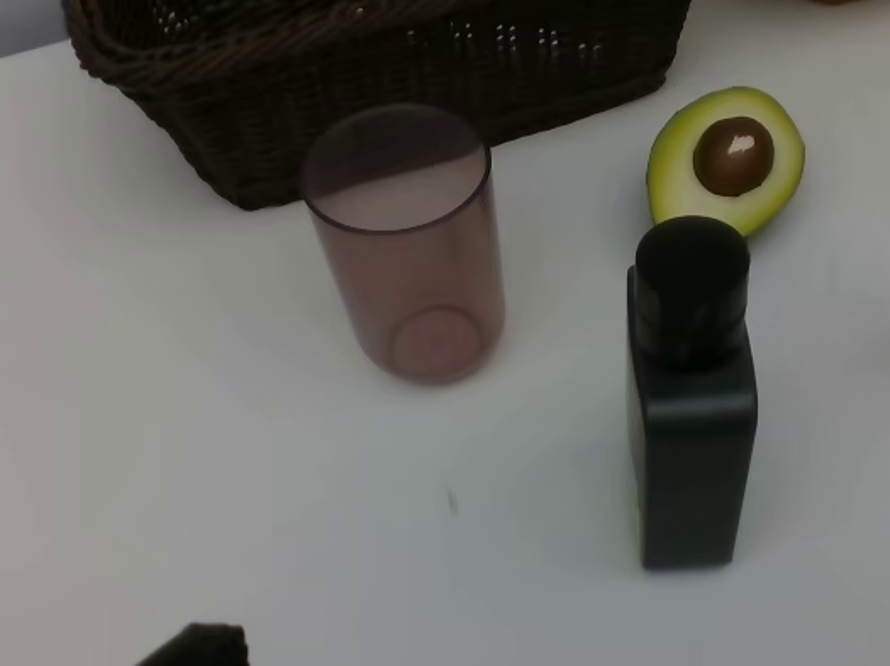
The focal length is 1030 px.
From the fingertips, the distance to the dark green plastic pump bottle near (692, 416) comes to 170 mm.
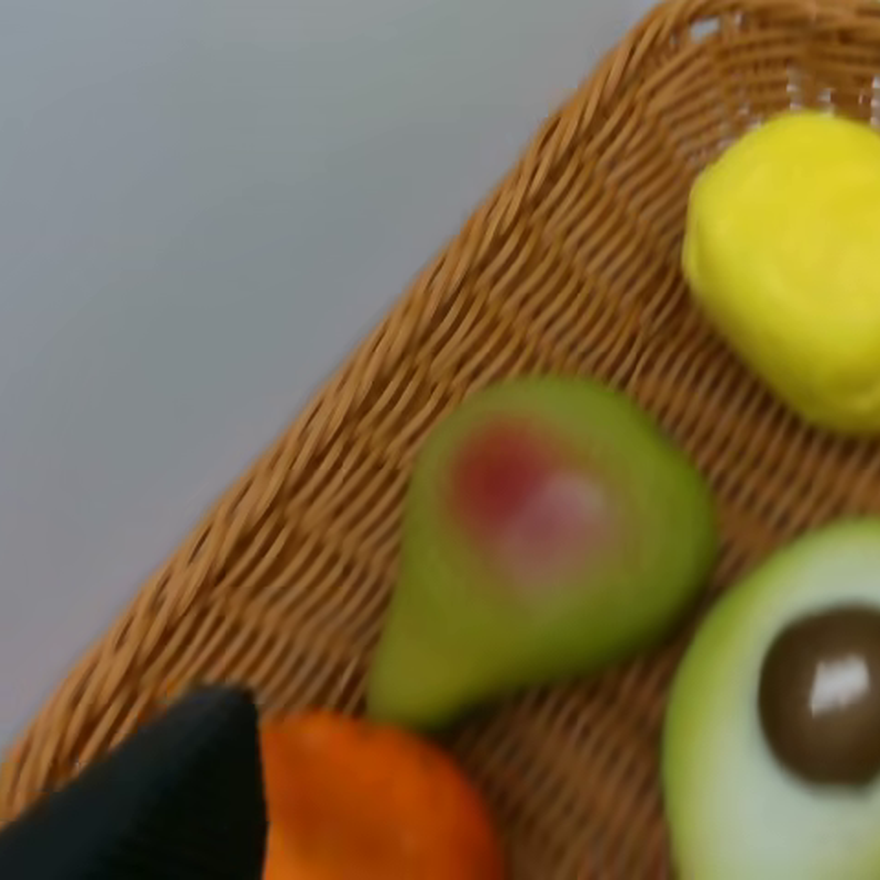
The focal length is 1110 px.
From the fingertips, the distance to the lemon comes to 128 mm.
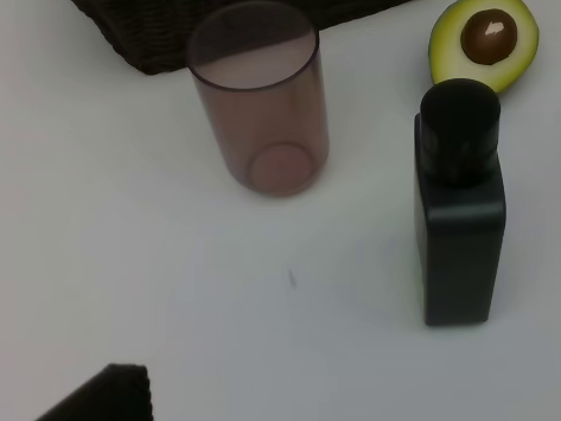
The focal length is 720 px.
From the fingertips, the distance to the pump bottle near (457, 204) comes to 171 mm.
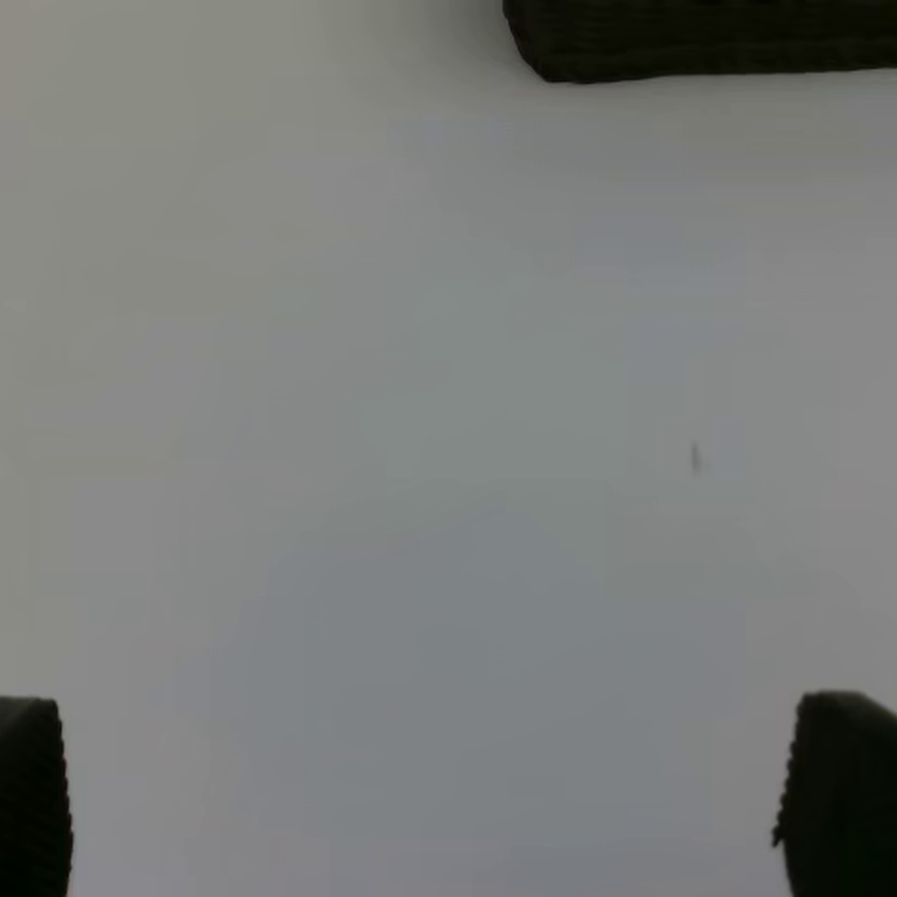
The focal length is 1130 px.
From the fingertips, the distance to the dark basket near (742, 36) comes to 409 mm.
